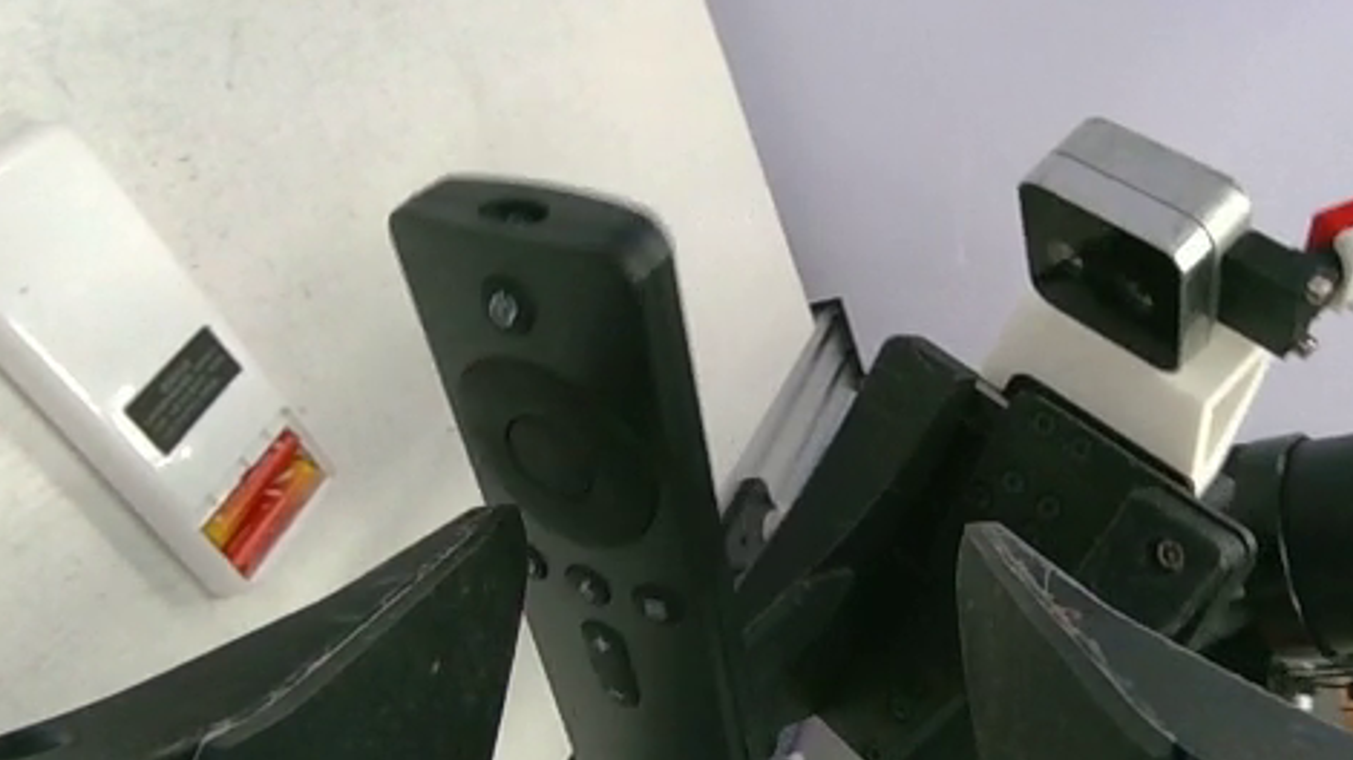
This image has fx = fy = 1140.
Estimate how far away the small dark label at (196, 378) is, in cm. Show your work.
Actual size: about 3.3 cm
Edge pixels: (145, 432), (224, 349)
Size in the image = sqrt((224 - 145)^2 + (432 - 349)^2) = 115 px
Distance from the camera = focal length * actual size / size in the image = 1140 * 3.3 / 115 = 32.7 cm
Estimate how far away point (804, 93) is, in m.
0.746
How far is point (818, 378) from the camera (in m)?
0.788
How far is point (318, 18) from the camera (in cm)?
39.5
